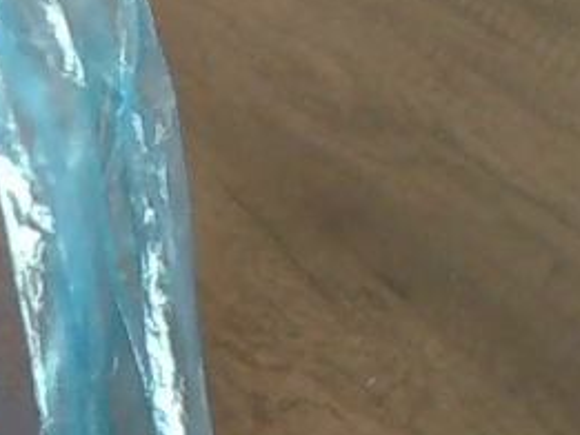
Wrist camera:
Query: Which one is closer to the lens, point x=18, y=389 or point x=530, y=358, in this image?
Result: Point x=18, y=389.
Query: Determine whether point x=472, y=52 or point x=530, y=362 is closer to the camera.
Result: Point x=530, y=362.
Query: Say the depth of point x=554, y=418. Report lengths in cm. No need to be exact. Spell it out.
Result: Thirty-five centimetres.
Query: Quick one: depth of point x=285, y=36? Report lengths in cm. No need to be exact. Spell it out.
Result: Forty-six centimetres.
